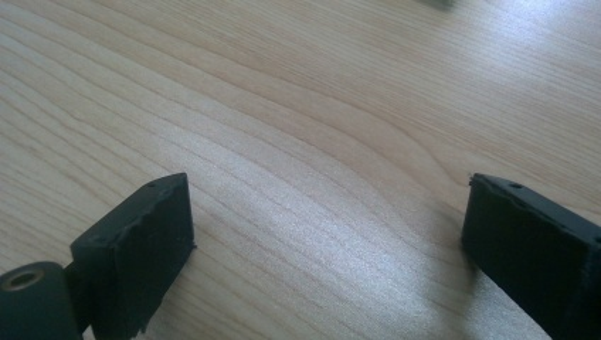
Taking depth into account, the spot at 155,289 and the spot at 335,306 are 50 mm apart.
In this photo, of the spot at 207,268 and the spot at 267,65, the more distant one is the spot at 267,65.
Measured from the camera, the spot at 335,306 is 91 mm away.
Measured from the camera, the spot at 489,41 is 141 mm away.
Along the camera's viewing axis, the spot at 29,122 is 121 mm out.
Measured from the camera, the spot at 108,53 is 139 mm away.
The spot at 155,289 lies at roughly 68 mm from the camera.
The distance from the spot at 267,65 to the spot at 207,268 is 87 mm.
